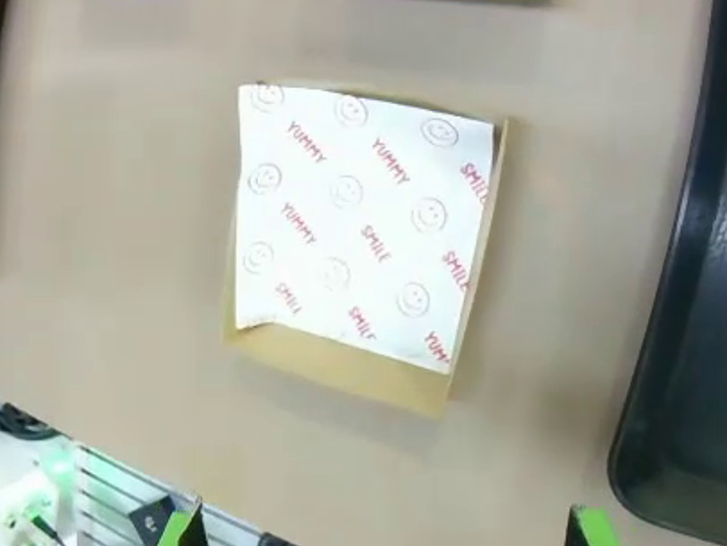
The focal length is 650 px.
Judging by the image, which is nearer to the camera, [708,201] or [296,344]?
[708,201]

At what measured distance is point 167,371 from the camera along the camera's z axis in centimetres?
40.1

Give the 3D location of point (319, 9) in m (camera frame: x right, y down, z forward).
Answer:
(-0.024, -0.140, 0.326)

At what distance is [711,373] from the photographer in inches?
10.43

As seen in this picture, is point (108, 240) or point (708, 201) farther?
point (108, 240)

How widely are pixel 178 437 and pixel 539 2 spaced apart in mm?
334

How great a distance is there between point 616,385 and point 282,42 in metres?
0.247

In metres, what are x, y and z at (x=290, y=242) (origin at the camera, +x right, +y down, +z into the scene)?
(-0.039, -0.017, 0.345)

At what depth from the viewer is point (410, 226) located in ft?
1.053

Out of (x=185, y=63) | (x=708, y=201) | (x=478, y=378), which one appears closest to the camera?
(x=708, y=201)

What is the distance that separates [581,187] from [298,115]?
0.464 feet

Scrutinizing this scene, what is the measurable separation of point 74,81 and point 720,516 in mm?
465

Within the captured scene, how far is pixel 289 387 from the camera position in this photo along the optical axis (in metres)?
0.363

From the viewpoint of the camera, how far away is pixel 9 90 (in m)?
0.439

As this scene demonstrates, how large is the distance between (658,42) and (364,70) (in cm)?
14.4

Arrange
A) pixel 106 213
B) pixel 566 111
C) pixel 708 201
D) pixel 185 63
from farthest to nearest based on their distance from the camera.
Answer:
pixel 106 213
pixel 185 63
pixel 566 111
pixel 708 201

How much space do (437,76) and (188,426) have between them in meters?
0.261

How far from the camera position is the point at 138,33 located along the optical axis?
0.379 metres

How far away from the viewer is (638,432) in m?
0.268

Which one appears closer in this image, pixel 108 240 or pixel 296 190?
pixel 296 190

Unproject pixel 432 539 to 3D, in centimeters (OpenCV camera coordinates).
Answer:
(3.8, 14.7, 33.7)

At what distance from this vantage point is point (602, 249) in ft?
0.928

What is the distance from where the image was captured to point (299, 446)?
1.196 ft
